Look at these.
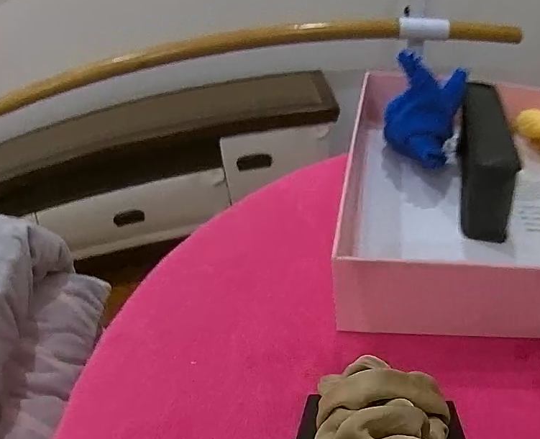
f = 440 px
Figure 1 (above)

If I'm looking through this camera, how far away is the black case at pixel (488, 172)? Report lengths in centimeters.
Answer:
21.8
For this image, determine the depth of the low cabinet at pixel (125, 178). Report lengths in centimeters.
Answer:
126.6
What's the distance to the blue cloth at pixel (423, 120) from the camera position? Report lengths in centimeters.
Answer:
27.7
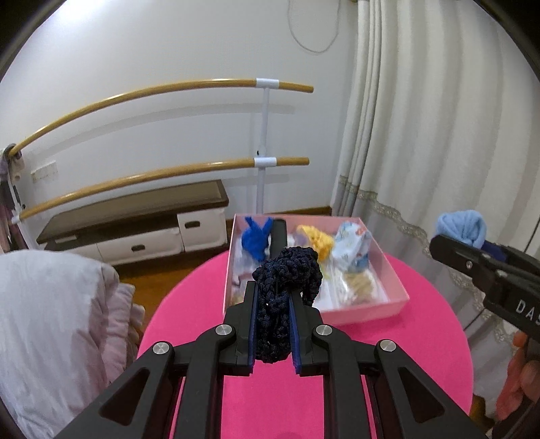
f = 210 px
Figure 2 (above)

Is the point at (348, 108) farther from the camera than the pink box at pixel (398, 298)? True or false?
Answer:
True
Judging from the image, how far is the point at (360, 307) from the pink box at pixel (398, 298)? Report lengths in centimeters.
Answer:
9.2
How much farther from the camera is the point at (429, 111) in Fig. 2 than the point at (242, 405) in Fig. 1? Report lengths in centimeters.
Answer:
57.1
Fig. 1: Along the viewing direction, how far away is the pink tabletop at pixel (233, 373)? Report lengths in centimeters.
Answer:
20.9
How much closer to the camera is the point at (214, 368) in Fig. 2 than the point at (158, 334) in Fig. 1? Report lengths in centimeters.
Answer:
17.9
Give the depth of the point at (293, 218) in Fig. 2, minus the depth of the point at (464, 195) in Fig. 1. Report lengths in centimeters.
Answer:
23.3
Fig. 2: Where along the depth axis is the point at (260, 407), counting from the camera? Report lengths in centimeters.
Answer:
20.6
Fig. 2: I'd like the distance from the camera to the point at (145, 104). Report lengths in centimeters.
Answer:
99.2
